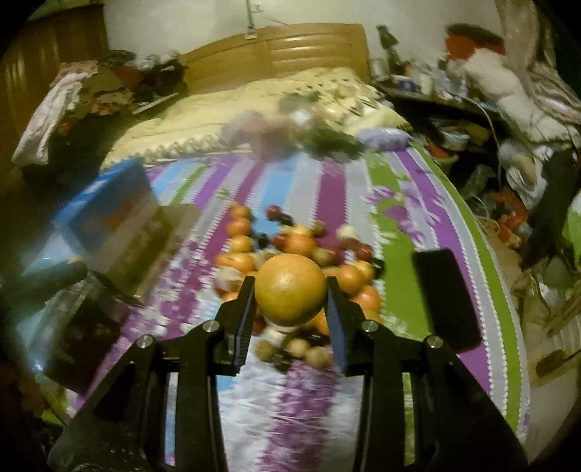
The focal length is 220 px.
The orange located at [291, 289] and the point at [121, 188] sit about thirty-two centimetres from each other.
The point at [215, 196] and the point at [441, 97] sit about one hundred eighteen centimetres from each other.
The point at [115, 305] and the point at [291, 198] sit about thirty-nine centimetres from each other.
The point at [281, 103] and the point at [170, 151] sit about forty-seven centimetres from each other.
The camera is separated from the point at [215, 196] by fifty centimetres.
